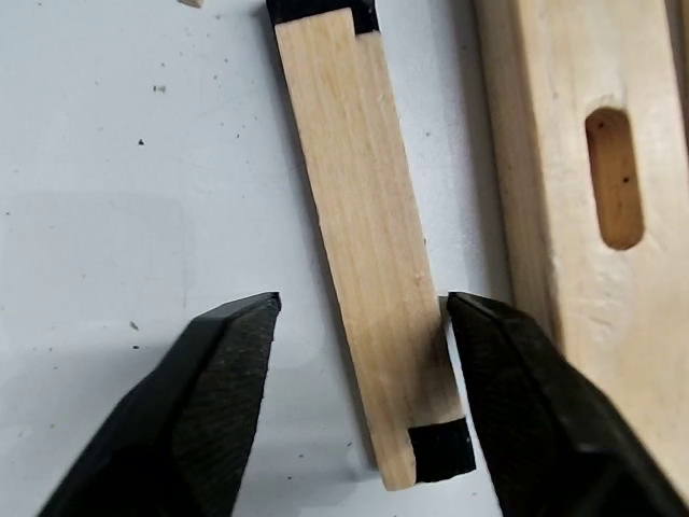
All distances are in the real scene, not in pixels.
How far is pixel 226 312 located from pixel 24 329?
0.083 meters

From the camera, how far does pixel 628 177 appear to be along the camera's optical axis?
81 mm

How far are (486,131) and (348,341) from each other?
0.250 feet

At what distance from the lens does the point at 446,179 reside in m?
0.100

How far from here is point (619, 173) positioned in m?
0.082

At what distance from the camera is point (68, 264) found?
10.4 centimetres

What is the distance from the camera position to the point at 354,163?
93 mm

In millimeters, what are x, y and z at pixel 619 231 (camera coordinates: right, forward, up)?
(67, 83, 12)

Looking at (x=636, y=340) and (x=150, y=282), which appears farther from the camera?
(x=150, y=282)

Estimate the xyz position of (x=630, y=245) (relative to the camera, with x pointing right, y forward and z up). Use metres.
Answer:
(0.069, 0.082, 0.009)

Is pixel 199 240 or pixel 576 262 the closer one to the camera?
pixel 576 262

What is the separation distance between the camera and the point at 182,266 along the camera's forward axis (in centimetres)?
10.4

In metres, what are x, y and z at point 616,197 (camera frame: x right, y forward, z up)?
(0.066, 0.083, 0.021)

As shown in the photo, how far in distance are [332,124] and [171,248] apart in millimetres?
63

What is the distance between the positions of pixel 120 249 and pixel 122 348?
32 mm

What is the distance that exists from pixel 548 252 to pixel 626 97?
4.1cm

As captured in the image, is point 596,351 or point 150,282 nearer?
point 596,351

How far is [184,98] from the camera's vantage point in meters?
0.100

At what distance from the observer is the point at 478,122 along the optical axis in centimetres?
9.9

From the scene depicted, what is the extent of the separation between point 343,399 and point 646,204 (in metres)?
0.098

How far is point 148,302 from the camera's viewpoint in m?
0.105
